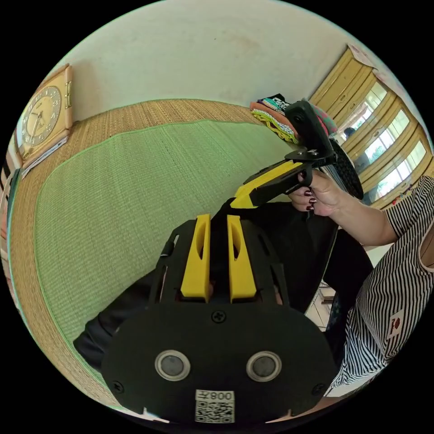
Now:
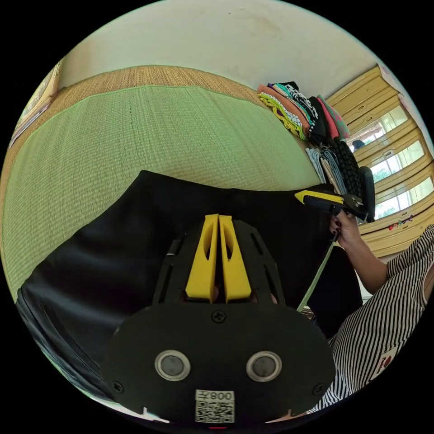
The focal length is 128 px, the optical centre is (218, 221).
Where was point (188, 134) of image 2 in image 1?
[217, 165]
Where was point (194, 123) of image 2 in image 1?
[217, 155]
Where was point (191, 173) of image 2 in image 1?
[228, 194]
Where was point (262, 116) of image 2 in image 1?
[260, 134]
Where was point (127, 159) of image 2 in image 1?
[183, 189]
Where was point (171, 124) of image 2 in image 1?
[202, 159]
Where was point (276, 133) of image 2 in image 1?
[274, 146]
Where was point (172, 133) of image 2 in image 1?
[206, 166]
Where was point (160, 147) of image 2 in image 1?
[202, 178]
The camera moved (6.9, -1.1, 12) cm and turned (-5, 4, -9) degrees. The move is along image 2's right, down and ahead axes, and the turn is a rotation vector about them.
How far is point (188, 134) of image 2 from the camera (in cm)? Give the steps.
In image 1: (217, 165)
Lens distortion: too large to triangulate
Depth by eye: about 25.5 cm
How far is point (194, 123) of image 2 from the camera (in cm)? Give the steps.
In image 1: (217, 155)
Lens distortion: too large to triangulate
Depth by eye: about 27.1 cm
